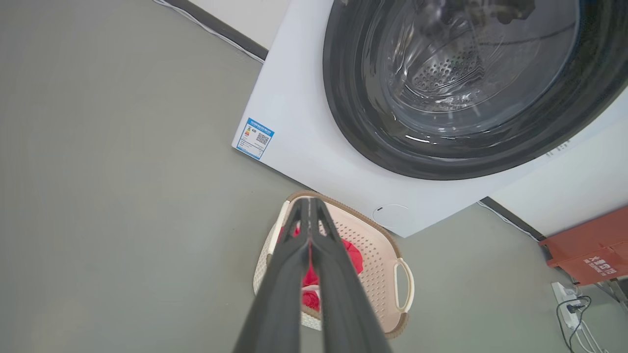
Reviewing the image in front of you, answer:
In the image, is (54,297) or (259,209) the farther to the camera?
(259,209)

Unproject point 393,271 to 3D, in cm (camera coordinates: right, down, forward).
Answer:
(18.8, 22.6, 53.4)

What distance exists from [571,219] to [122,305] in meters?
1.728

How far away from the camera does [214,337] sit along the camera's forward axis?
42.2cm

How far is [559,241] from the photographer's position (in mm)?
1135

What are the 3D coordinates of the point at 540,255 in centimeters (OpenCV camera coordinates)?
(114.0, 42.0, 113.4)

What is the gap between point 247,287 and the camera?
0.493 metres

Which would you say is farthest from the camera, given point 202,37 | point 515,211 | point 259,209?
point 515,211

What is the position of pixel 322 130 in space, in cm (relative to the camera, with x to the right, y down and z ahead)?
(3.1, -9.4, 57.0)

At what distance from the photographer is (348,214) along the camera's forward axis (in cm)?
55.9

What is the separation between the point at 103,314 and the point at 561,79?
2.796ft

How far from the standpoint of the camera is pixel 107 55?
0.665m

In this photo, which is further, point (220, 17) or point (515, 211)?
point (515, 211)

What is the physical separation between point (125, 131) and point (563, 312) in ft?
5.457

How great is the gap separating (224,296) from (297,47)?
1.636 feet

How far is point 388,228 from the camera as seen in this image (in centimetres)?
77.9

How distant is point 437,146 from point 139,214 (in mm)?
636

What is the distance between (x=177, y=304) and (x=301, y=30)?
53.8 centimetres

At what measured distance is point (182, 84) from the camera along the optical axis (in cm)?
73.3

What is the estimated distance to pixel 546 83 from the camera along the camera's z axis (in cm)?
40.5

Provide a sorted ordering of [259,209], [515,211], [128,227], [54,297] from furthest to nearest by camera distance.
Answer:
[515,211]
[259,209]
[128,227]
[54,297]

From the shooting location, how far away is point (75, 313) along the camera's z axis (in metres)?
0.358
